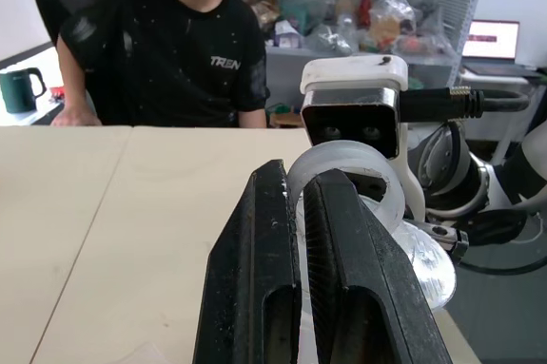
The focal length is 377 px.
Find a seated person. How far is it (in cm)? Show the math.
Pixel: (179, 27)
Edge pixels: (68, 19), (257, 21)
Span in the image = sqrt((257 - 68)^2 + (21 - 19)^2) = 189 px
Real span: about 46.5 cm
Depth = focal length * real span / span in the image = 377 * 46.5 / 189 = 92.8 cm
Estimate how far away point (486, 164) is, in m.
0.332
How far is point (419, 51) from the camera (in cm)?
153.8
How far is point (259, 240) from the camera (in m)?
0.067
